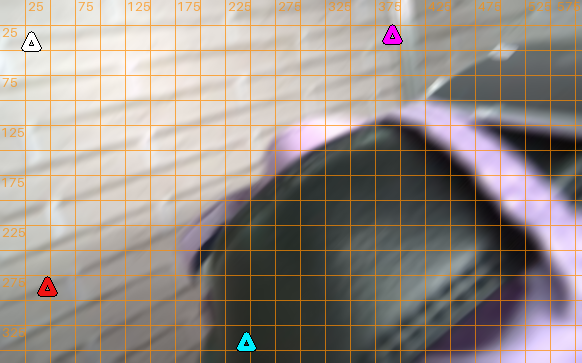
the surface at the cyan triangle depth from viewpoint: 7 centimeters
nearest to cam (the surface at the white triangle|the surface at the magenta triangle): the surface at the white triangle
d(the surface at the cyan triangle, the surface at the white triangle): 51 centimeters
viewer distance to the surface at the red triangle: 41 centimeters
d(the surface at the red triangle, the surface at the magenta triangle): 85 centimeters
